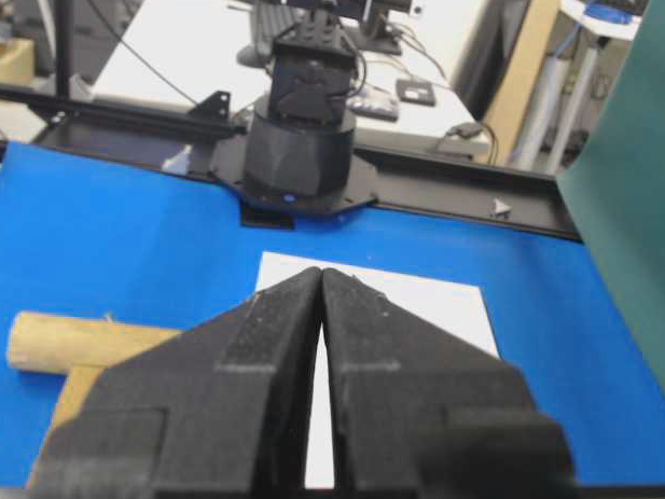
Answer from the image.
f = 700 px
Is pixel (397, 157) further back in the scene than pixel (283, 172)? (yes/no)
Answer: Yes.
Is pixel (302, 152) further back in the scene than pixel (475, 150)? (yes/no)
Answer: No.
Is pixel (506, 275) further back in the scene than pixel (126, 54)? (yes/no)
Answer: No.
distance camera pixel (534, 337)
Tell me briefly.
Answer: 645 millimetres or so.
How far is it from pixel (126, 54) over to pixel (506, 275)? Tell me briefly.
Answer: Looks like 792 millimetres.
